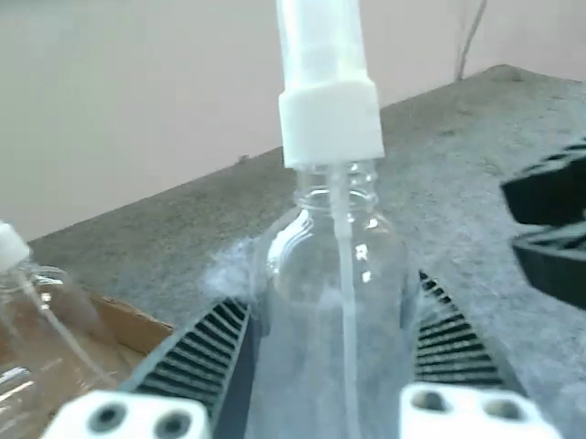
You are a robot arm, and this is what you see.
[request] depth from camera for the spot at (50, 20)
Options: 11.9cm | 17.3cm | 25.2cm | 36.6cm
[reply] 36.6cm
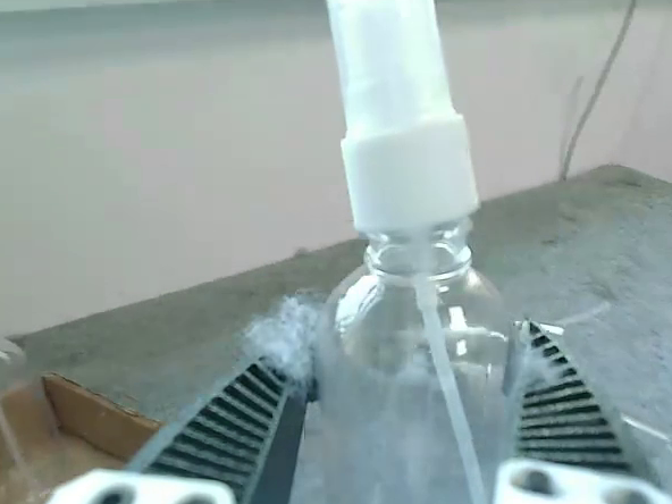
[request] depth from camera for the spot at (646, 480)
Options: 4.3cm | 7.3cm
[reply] 7.3cm
